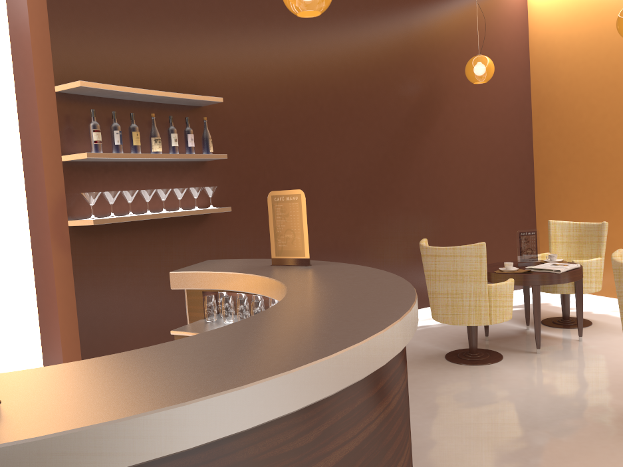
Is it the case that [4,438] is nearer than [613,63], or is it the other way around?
[4,438]

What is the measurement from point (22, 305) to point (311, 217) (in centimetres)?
258

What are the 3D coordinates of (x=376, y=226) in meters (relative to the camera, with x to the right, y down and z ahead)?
(0.69, -0.07, 6.19)

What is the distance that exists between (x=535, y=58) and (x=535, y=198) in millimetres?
1701

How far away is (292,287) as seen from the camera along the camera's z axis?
252 cm

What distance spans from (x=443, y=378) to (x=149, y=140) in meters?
2.83

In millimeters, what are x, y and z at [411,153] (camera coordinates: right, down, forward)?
(1097, -879, 6418)

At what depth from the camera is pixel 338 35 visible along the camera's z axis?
5848 millimetres

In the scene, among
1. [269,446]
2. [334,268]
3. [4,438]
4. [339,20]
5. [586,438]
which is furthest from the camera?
[339,20]

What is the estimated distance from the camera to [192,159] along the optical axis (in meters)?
4.49

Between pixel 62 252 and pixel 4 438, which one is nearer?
pixel 4 438

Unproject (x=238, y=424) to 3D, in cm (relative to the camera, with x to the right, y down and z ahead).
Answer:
(-16, 41, 127)

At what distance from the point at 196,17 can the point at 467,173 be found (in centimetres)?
356

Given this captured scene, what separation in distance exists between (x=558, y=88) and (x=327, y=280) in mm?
5382

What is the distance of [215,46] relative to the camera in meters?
4.93

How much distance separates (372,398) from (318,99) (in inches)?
173

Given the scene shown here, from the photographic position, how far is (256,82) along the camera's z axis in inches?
207

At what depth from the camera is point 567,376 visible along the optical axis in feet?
14.3

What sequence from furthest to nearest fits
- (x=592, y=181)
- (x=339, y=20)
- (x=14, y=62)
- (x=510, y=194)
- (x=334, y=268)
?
(x=510, y=194) > (x=592, y=181) > (x=339, y=20) > (x=14, y=62) > (x=334, y=268)

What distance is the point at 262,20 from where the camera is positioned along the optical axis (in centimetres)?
529

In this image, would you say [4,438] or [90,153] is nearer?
[4,438]

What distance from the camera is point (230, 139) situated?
16.6 ft

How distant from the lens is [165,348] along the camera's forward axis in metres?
1.64
